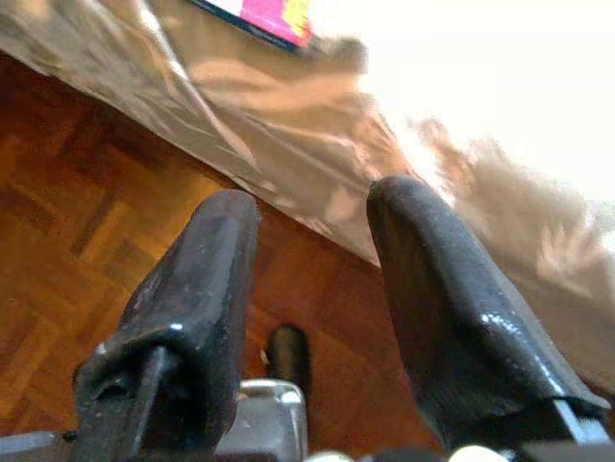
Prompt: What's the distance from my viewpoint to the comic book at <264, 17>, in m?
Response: 0.263

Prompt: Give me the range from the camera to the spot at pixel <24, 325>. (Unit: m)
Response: 0.711

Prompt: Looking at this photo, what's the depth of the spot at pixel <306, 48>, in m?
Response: 0.273

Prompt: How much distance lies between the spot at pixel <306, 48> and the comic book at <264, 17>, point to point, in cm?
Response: 3.4

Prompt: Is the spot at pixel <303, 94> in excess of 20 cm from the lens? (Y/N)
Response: Y

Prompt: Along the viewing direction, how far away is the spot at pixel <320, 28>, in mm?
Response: 262

